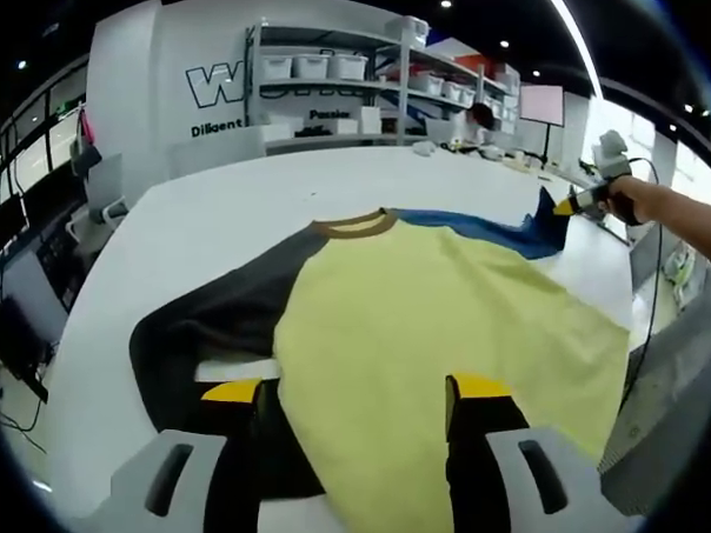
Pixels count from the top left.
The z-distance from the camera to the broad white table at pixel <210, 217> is 409 mm.
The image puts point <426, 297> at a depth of 241 mm.
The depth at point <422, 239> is 340 mm.
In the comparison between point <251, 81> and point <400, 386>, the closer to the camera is point <400, 386>.
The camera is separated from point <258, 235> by 344 mm.
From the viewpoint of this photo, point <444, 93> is 2581 mm away.
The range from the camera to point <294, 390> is 153 mm.
